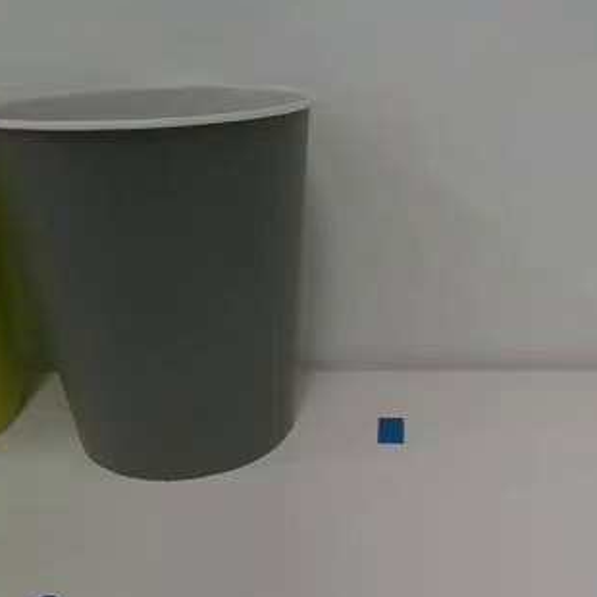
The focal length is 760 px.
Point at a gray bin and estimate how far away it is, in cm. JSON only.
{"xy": [164, 297], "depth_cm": 44.5}
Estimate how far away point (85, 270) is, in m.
0.444
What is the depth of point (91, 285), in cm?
44.8
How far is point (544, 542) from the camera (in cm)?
42.5
